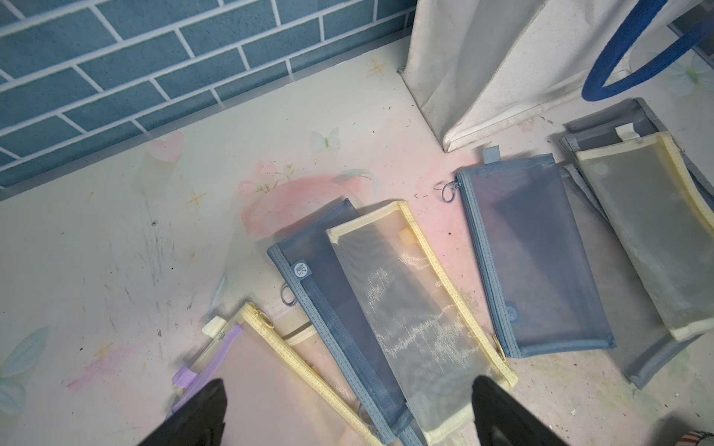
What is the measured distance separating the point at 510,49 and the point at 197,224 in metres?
0.39

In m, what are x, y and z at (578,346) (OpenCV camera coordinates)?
(0.252, 0.110, 0.273)

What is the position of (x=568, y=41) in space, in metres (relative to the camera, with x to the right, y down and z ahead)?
(0.201, -0.170, 0.230)

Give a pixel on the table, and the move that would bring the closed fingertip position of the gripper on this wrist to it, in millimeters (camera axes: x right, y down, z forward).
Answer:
(116, 232), offset (-309, -60, 236)

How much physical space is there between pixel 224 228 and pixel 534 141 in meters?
0.45

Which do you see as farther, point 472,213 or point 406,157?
point 406,157

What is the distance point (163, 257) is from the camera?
0.32 meters

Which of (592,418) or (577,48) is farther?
(592,418)

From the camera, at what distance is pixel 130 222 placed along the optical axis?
335mm

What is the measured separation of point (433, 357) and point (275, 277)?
203mm

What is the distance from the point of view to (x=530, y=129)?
0.36 metres

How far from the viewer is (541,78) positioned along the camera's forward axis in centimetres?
27.0

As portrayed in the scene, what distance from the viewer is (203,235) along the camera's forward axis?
328 mm

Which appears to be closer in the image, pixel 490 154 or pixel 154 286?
pixel 154 286

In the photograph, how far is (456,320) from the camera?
0.951 ft

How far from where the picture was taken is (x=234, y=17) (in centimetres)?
31.8

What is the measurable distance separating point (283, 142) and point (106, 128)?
8.66 inches

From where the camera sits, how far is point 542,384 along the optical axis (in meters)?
0.27

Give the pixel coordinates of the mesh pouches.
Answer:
[405, 308]
